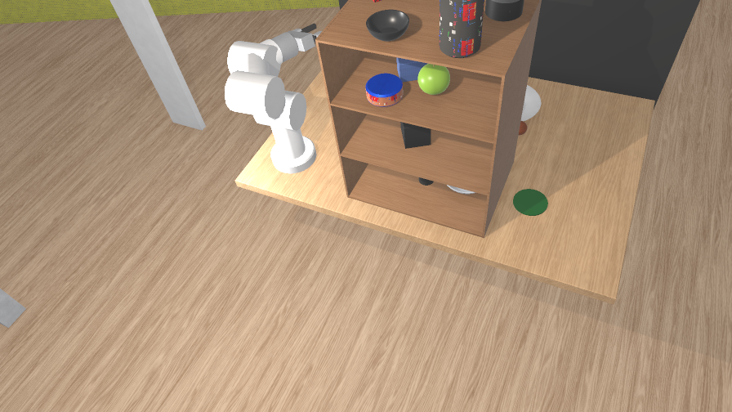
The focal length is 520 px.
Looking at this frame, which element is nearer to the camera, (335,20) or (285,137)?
(335,20)

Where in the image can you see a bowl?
(387, 24)

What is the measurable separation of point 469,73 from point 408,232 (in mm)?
434

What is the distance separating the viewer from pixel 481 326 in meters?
2.157

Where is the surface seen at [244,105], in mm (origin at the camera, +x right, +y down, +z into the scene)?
(-300, -247, 1285)

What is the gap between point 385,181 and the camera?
1502mm

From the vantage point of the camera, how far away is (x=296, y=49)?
5.028 feet

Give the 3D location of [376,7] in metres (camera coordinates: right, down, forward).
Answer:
(0.022, -0.434, 1.140)

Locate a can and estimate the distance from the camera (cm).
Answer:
(384,90), 117.2 cm

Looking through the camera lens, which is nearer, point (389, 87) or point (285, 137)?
point (389, 87)

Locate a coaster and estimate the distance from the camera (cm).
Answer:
[530,202], 140.4 cm

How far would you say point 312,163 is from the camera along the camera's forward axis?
157.4 centimetres

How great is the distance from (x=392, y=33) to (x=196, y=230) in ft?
6.274

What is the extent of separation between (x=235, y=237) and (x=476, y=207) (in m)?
1.514

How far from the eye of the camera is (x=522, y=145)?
154.4cm

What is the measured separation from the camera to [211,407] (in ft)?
6.760

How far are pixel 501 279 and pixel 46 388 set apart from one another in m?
1.983

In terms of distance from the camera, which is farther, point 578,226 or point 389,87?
point 578,226

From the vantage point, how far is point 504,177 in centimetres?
139.8

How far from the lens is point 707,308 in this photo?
210.7 centimetres
